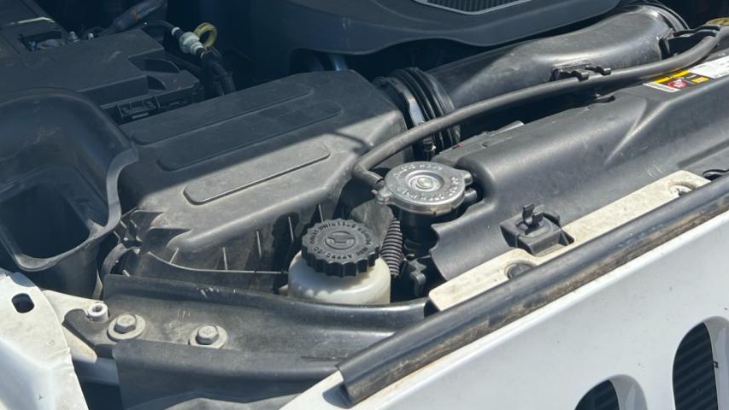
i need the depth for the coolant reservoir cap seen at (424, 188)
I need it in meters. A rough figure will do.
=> around 1.3 m
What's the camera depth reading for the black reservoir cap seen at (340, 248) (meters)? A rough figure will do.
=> around 1.2 m
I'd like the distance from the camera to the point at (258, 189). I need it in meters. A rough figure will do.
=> around 1.3 m
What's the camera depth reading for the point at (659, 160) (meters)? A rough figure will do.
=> around 1.3 m
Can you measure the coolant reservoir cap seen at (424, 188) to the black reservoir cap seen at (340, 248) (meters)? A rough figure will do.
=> around 0.1 m
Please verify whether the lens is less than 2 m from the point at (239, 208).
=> yep
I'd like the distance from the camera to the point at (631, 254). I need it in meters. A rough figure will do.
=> around 1.2 m
